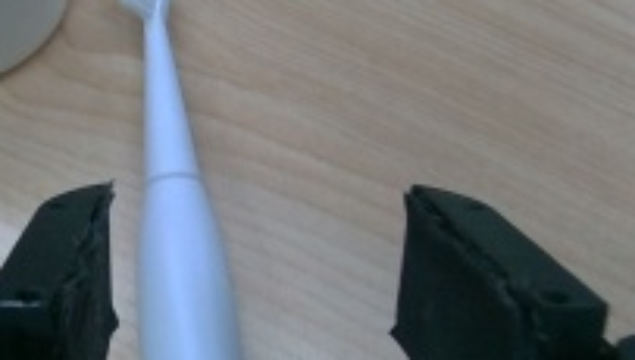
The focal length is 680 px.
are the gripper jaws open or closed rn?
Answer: The jaws are open, with a wide gap between them.
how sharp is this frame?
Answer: Fairly soft and blurry
how far is the point at <458, 158> from the point at <358, 211> in real life
Answer: That's roughly 1.3 in.
How distant is the point at <4, 39> from the point at <417, 36>?
Answer: ~4.9 in
Could you tell me how far apart the toothbrush at <189, 289> and the point at <380, 186> really are?
Answer: Roughly 2.6 in in a straight line.
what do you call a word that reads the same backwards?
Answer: A palindrome
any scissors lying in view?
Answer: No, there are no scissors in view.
Does the camera see the point at <417, 36> from a shorter distance than the toothbrush at <189, 289>?
Answer: no
